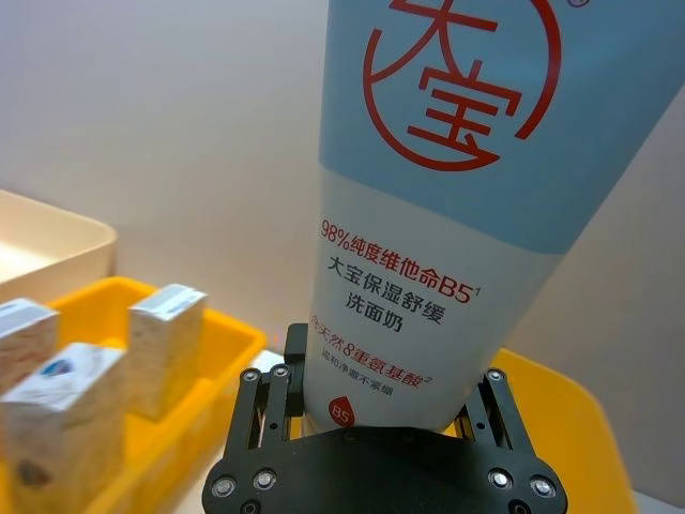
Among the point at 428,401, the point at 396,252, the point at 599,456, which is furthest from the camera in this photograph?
the point at 599,456

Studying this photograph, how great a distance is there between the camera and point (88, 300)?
0.392 m

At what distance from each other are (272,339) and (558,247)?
45.1 centimetres

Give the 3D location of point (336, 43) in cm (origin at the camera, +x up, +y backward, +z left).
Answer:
(4.3, -8.5, 0.2)

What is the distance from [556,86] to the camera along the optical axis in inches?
2.81

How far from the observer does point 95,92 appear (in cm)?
47.7

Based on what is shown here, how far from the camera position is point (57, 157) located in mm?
515

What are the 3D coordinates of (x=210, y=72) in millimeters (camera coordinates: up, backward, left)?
(193, -438, 140)

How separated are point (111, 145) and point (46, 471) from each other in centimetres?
37.6

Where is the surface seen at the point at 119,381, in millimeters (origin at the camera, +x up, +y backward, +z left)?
(-82, -275, 148)

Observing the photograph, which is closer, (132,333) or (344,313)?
(344,313)

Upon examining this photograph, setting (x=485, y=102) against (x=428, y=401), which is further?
(x=428, y=401)

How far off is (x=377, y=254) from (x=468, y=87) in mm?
40

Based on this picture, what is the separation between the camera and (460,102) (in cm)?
7.7

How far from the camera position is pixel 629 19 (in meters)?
0.065

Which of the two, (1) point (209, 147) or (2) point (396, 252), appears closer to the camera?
(2) point (396, 252)

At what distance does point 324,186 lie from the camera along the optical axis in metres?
0.102

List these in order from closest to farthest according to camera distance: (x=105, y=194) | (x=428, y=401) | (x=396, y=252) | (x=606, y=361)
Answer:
(x=396, y=252), (x=428, y=401), (x=606, y=361), (x=105, y=194)

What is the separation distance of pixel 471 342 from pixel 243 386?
0.081 meters

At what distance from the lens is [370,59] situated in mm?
81

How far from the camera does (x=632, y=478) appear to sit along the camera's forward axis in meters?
0.443

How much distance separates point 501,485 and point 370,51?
4.26 inches

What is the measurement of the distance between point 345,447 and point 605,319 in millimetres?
388
